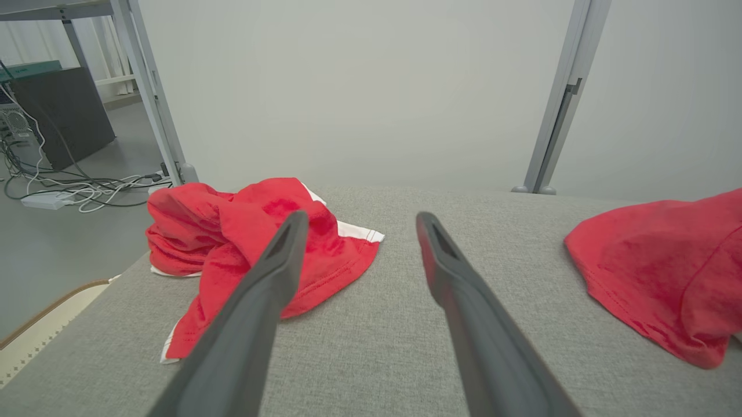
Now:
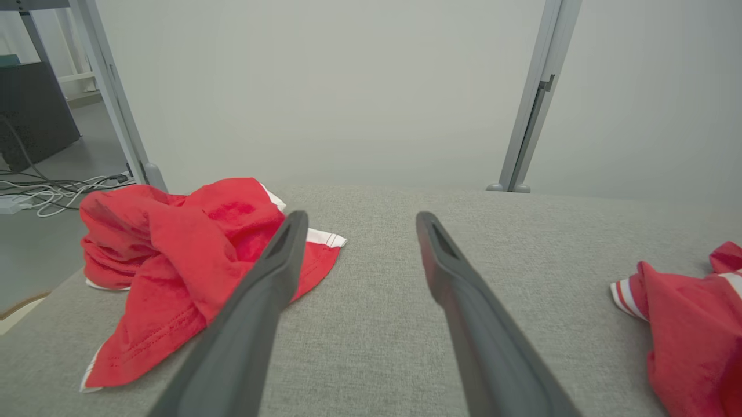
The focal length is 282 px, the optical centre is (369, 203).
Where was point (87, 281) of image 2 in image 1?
[152, 269]
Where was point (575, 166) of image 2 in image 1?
[601, 169]
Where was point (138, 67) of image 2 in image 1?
[179, 73]
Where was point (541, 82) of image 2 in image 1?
[568, 85]
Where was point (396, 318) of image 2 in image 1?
[436, 307]
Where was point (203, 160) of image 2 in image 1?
[236, 161]
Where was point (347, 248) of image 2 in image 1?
[385, 243]
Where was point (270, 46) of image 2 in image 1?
[303, 53]
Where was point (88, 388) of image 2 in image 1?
[168, 359]
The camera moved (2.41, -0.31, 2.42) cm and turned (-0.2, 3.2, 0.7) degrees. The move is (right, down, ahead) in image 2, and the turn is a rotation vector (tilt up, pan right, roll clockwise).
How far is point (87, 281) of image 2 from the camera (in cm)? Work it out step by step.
In image 1: (152, 269)
Lens distortion: too large to triangulate
Depth by eye ≈ 26.5 cm
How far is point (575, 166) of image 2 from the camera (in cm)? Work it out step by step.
In image 1: (601, 169)
Lens distortion: too large to triangulate
Depth by eye ≈ 66.5 cm
